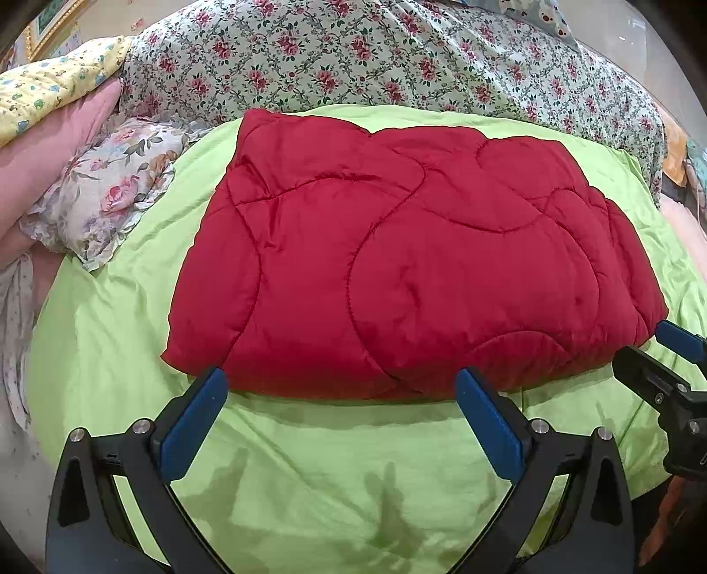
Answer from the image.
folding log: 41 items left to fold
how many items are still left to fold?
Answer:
41 items
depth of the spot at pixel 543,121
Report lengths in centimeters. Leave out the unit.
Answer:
44.7
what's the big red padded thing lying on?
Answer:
a light green sheet
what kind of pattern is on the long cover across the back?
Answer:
small reddish flowers with leaves
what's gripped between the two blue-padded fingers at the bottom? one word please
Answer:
nothing
